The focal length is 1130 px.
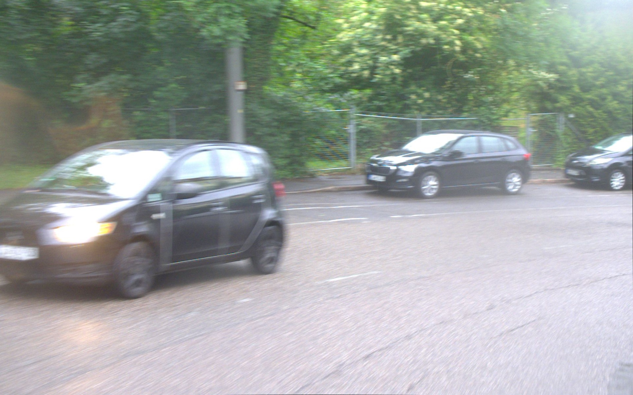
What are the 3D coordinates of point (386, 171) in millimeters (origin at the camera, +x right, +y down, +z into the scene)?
(1618, -500, 25212)

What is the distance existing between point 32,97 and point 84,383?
22.0 m

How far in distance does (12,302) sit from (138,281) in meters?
1.20

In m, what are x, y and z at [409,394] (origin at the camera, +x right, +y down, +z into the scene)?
(0.63, 1.32, 7.44)

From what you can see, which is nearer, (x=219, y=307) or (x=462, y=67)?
(x=219, y=307)

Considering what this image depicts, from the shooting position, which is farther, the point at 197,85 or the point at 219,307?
the point at 197,85

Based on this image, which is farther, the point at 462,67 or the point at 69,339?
the point at 462,67

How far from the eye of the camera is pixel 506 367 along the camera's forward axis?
28.0 feet

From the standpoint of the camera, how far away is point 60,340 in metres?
8.61

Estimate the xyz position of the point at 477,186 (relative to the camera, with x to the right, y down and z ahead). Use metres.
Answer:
(3.92, -0.16, 27.05)

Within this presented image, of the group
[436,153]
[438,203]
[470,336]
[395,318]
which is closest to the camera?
[470,336]

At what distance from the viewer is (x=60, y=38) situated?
29.0m

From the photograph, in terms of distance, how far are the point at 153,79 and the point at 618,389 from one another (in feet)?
66.9

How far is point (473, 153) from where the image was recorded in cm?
2560

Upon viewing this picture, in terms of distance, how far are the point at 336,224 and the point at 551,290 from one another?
6.29 m

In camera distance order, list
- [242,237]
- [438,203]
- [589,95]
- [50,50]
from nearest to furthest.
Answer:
1. [242,237]
2. [438,203]
3. [50,50]
4. [589,95]

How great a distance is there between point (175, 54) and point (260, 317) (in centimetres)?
1765

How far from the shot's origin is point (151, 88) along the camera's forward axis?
90.6 feet

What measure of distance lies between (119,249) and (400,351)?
10.7 ft

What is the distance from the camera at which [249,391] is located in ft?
24.1

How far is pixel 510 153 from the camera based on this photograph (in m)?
26.1

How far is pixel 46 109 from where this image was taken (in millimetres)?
29264

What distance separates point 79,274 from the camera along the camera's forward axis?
10762 millimetres
